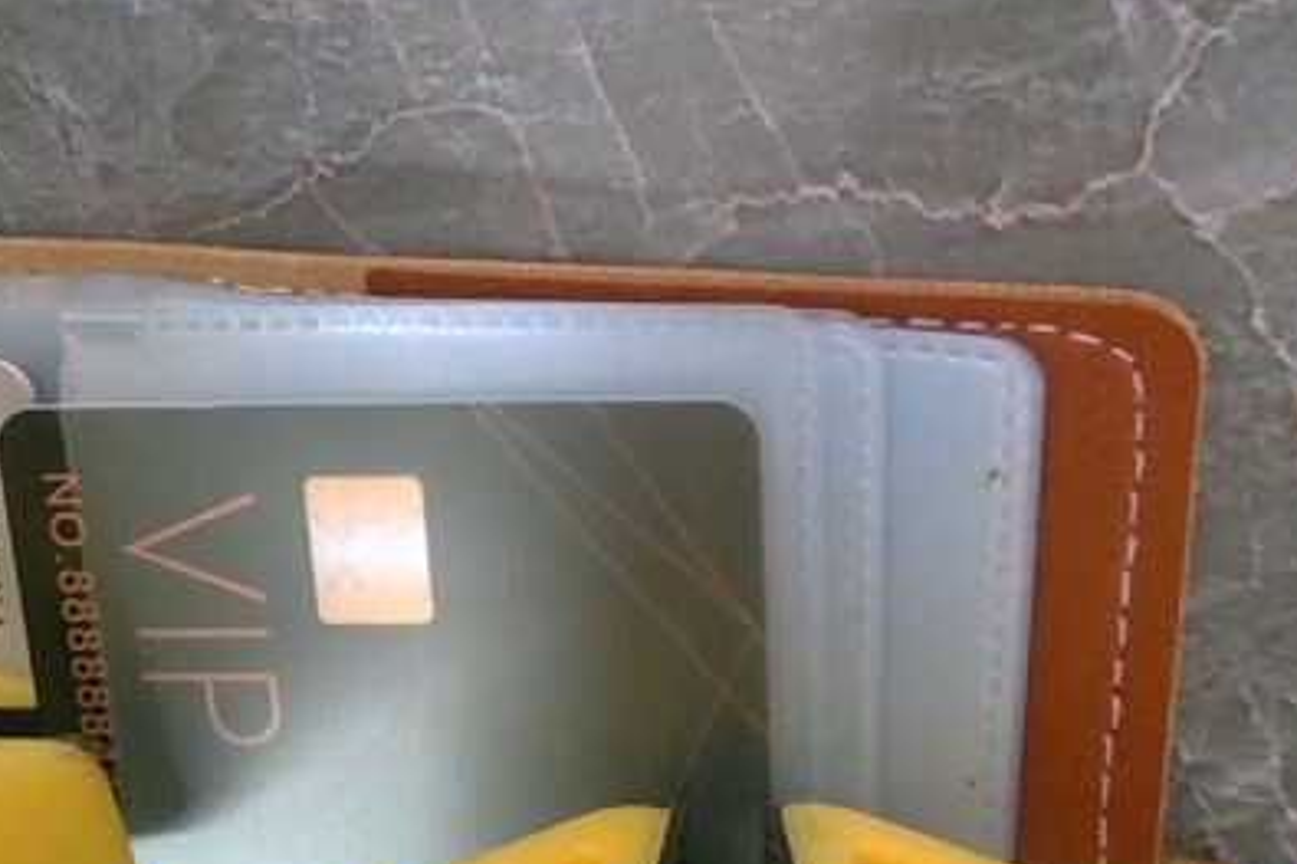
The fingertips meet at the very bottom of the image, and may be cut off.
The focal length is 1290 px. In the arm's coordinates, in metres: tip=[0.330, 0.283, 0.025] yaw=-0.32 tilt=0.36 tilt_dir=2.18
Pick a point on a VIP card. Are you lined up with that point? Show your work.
VIP card: at (454, 569)
Where the gripper would land: (730, 860)
Offset right in the image: about -0.018 m
Offset up in the image: about 0.022 m
Image right, in the arm's axes = (cos(yaw), sin(yaw)) = (cos(-0.32), sin(-0.32)) = (0.949, -0.315)
Image up, in the arm's axes = (-sin(yaw), cos(yaw)) = (0.315, 0.949)
Move = offset right * image right + offset up * image up = -0.018 * (0.949, -0.315) + 0.022 * (0.315, 0.949) = (-0.010, 0.027) m
Target = tip + move = (0.330, 0.283) + (-0.010, 0.027) = (0.320, 0.310) m
Length of the move = sqrt((-0.010)^2 + 0.027^2) = 0.029 m
Lined up (within 0.02 m)? 0.029 >= 0.02, so no
